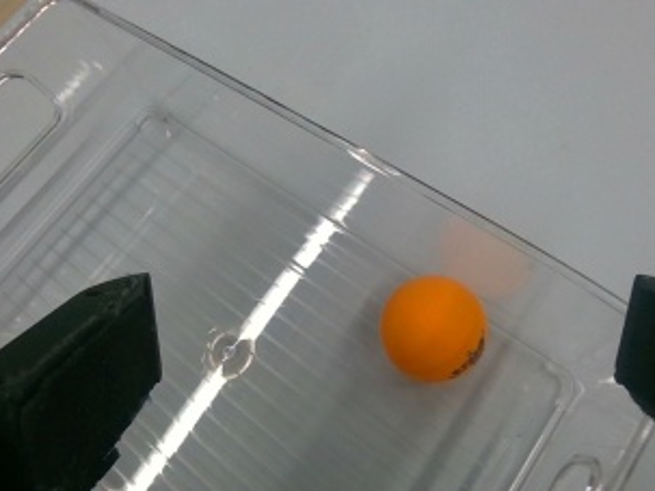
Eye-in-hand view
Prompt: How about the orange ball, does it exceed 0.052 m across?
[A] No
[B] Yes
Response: [A]

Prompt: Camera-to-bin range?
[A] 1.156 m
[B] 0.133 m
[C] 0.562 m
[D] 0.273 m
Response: [D]

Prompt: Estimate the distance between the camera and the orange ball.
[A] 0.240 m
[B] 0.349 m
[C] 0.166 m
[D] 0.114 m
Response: [C]

